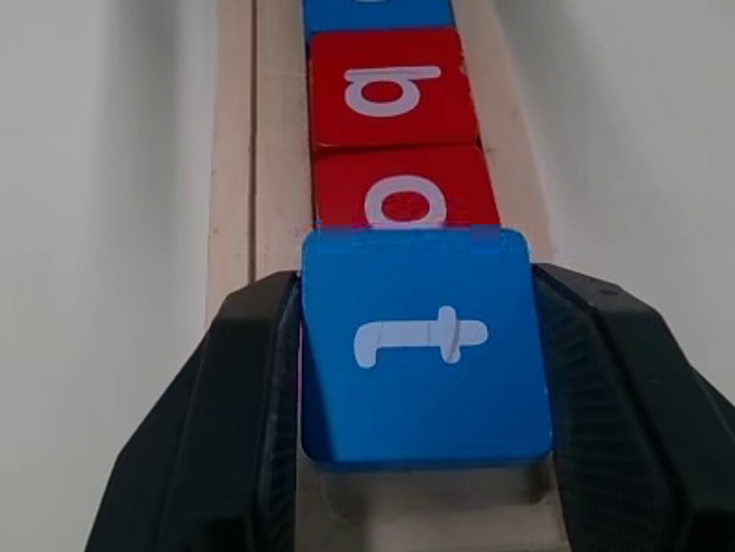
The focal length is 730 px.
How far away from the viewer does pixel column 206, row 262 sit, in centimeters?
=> It's about 13.7 cm away.
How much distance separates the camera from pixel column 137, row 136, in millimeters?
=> Approximately 151 mm.
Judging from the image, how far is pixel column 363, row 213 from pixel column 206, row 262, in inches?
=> 1.3 in or so.
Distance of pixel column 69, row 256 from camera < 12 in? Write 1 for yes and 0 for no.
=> 1
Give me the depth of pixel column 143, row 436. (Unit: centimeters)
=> The depth is 6.8 cm.
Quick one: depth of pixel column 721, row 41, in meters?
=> About 0.168 m.
